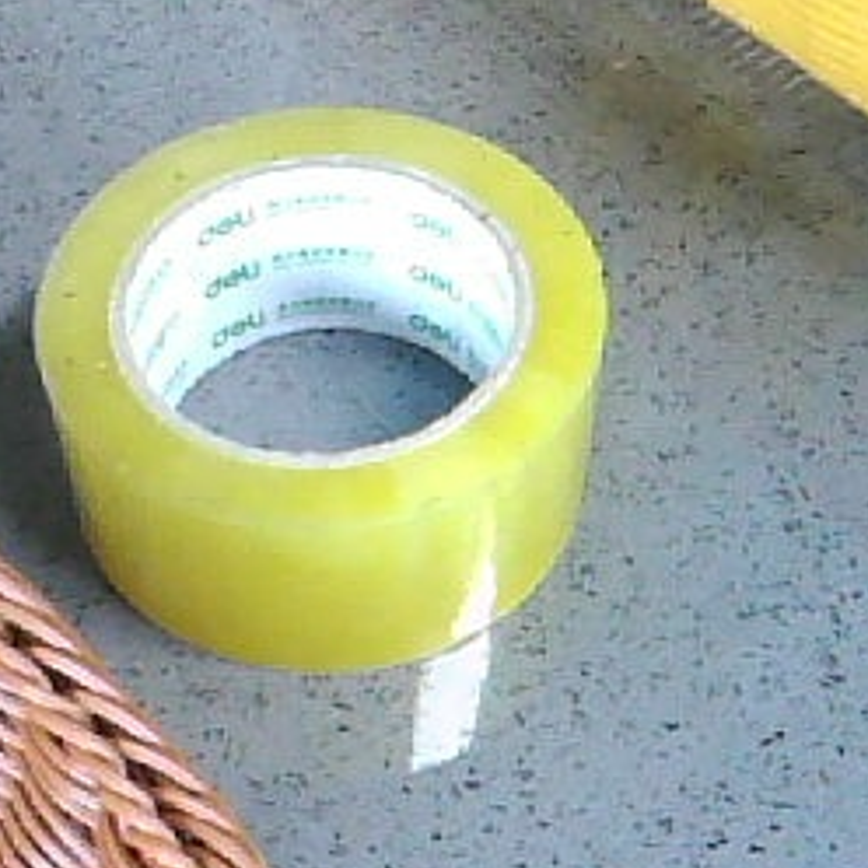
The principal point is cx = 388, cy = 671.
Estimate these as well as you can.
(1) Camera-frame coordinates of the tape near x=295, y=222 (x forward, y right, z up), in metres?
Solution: (0.369, -0.020, 0.096)
